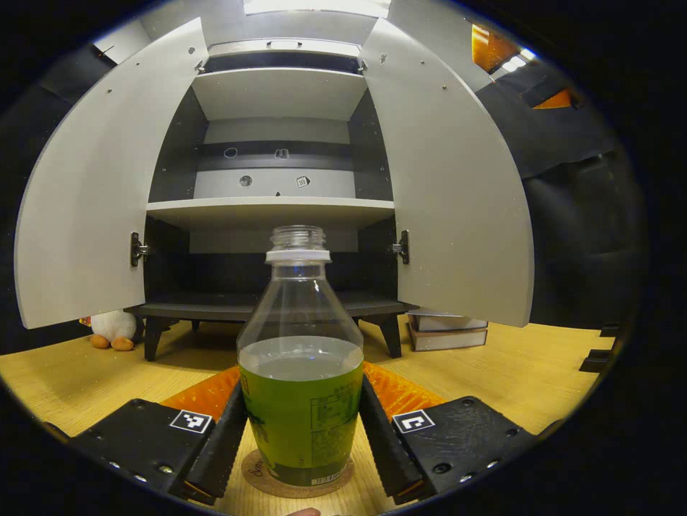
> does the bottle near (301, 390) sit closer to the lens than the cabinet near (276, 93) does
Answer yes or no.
Yes
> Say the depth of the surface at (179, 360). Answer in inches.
12.8 in
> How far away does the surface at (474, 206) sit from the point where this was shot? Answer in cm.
23.0 cm
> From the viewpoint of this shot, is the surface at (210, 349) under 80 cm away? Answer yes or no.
Yes
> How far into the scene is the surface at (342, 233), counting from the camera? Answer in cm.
62.6 cm
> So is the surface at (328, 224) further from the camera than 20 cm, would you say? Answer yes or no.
Yes
